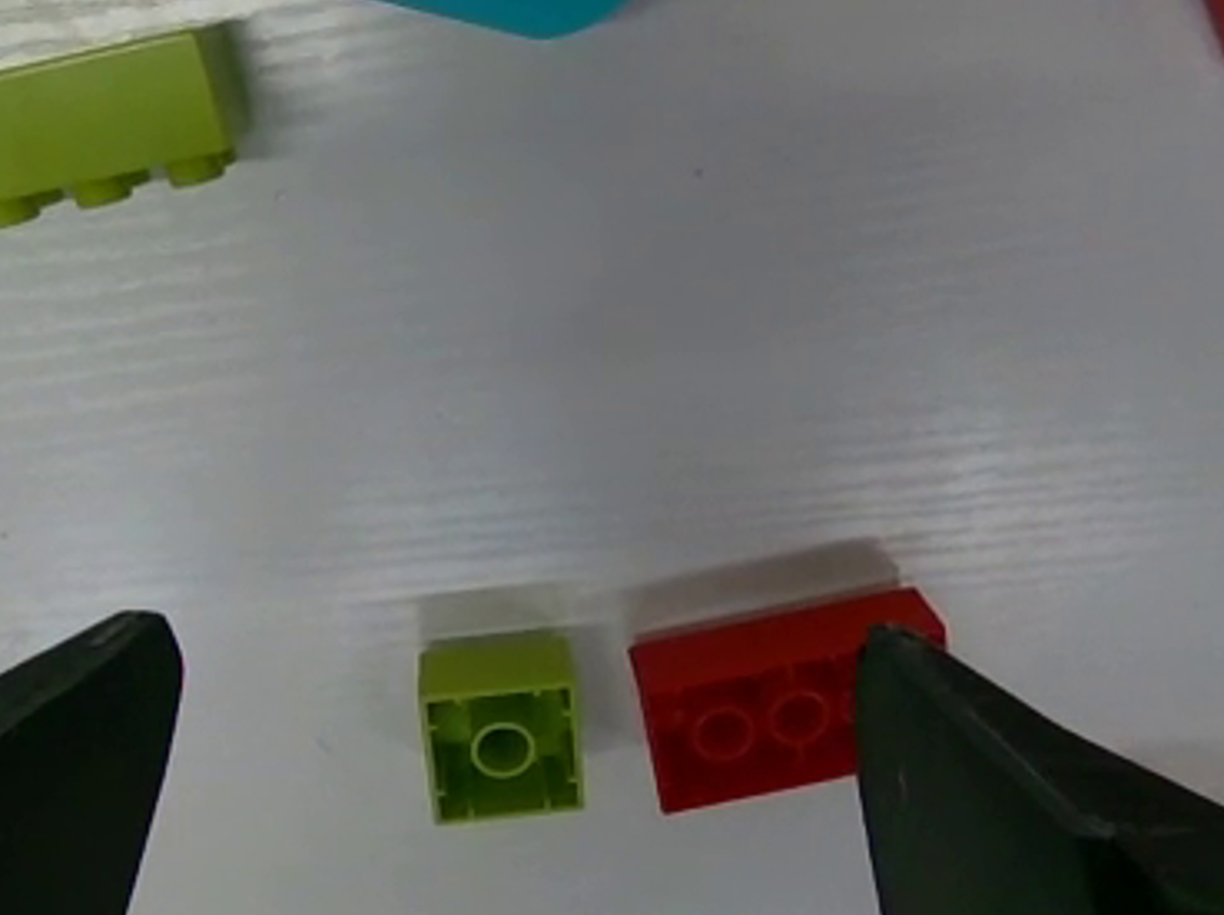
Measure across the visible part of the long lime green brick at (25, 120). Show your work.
Actual span ≈ 2.1 cm
Edges: (14, 67), (44, 203)
Apparent span = √((44 - 14)² + (203 - 67)²) = 139 px
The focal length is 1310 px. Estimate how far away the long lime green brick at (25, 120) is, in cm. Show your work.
Distance = focal length × actual span / apparent span = 1310 × 2.1 / 139 = 19.8 cm
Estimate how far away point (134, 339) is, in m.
0.250
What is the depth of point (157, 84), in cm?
20.4
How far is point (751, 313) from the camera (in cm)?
25.8
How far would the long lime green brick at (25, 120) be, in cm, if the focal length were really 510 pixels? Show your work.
Distance = focal length × actual span / apparent span = 510 × 2.1 / 139 = 7.7 cm
